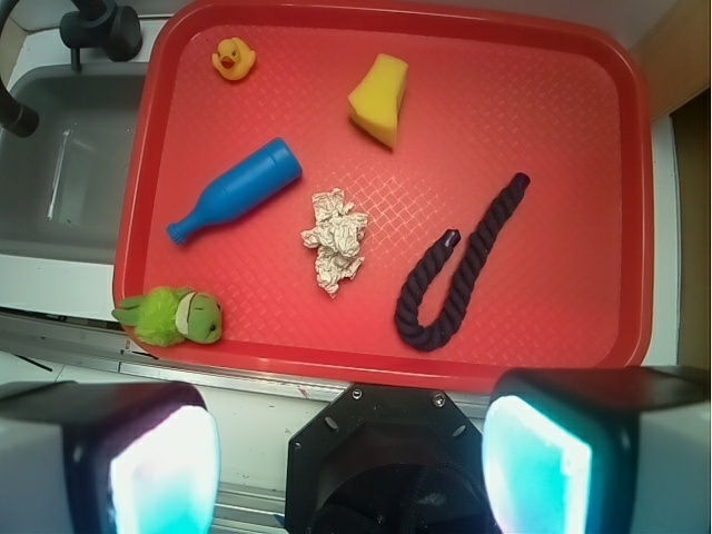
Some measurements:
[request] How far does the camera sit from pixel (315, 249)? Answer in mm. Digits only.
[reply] 296
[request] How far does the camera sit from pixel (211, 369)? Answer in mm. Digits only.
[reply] 294
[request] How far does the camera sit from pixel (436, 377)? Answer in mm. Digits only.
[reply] 273
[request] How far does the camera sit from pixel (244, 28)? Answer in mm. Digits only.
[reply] 313
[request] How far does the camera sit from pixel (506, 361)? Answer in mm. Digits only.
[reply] 283
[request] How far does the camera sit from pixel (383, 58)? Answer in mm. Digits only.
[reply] 277
